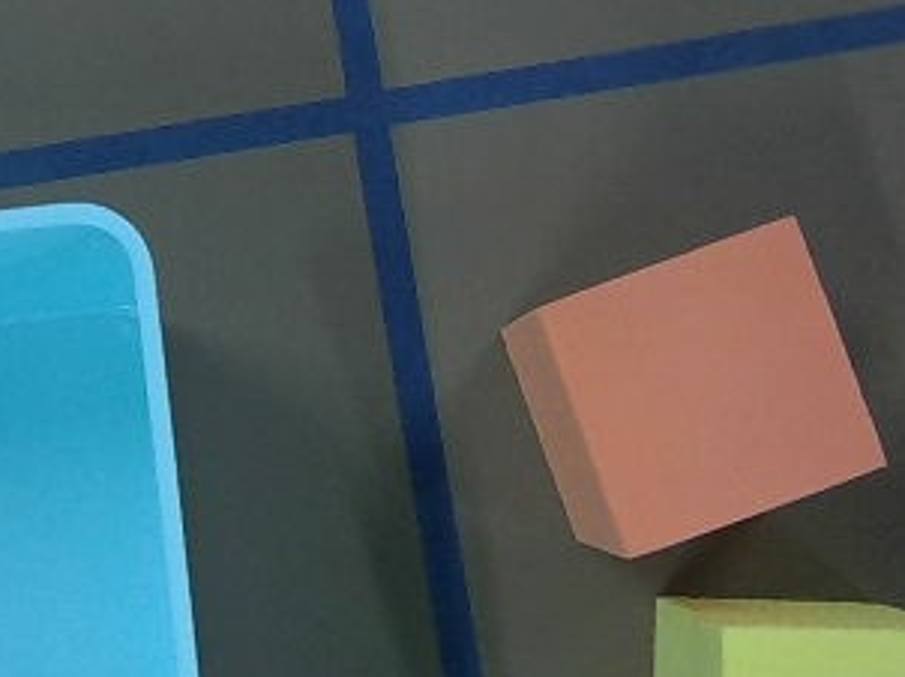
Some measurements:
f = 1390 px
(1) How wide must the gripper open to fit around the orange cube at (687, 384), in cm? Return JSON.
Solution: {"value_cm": 7.6}
